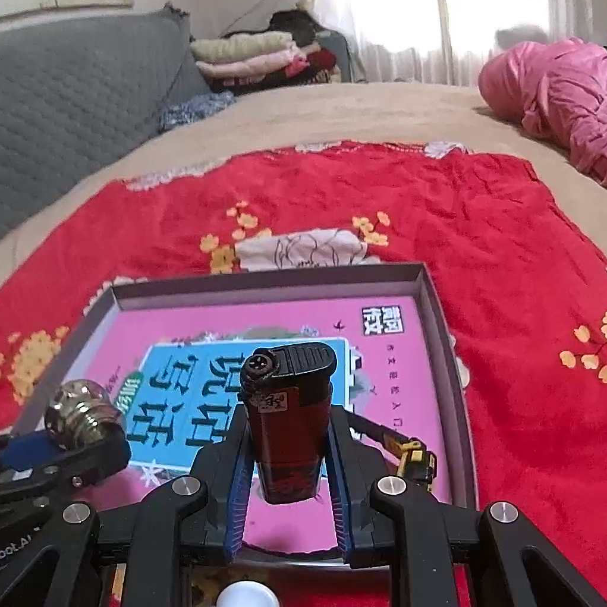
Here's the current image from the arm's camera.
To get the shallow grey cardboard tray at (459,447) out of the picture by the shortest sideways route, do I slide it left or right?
Right
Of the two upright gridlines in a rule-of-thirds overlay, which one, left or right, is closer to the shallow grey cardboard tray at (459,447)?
Right
